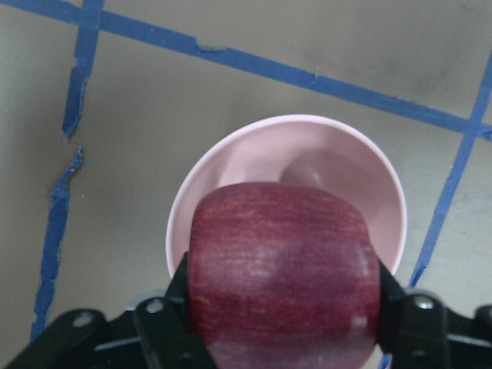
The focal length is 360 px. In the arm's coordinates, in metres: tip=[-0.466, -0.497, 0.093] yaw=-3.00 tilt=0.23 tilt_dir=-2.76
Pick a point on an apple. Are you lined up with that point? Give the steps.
Apple: pixel (284, 269)
Where the gripper would land: (278, 270)
Error right in the picture ≈ -0.008 m
Error up in the picture ≈ 0.014 m
Picture right, in the arm's axes = (cos(yaw), sin(yaw)) = (cos(-3.00), sin(-3.00)) = (-0.990, -0.141)
Picture up, in the arm's axes = (-sin(yaw), cos(yaw)) = (0.141, -0.990)
Move = error right × picture right + error up × picture up = -0.008 × (-0.990, -0.141) + 0.014 × (0.141, -0.990) = (0.010, -0.013) m
Target = tip + move = (-0.466, -0.497) + (0.010, -0.013) = (-0.456, -0.510) m
Length of the move = √(0.010² + (-0.013)²) = 0.016 m
Lined up (within 0.02 m)? 0.016 < 0.02, so yes
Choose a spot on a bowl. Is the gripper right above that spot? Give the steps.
Bowl: pixel (307, 147)
Where the gripper would land: (278, 270)
Error right in the picture ≈ 0.037 m
Error up in the picture ≈ 0.050 m
Picture right, in the arm's axes = (cos(yaw), sin(yaw)) = (cos(-3.00), sin(-3.00)) = (-0.990, -0.141)
Picture up, in the arm's axes = (-sin(yaw), cos(yaw)) = (0.141, -0.990)
Move = error right × picture right + error up × picture up = 0.037 × (-0.990, -0.141) + 0.050 × (0.141, -0.990) = (-0.030, -0.055) m
Target = tip + move = (-0.466, -0.497) + (-0.030, -0.055) = (-0.496, -0.552) m
Length of the move = √((-0.030)² + (-0.055)²) = 0.063 m
Lined up (within 0.02 m)? 0.063 ≥ 0.02, so no
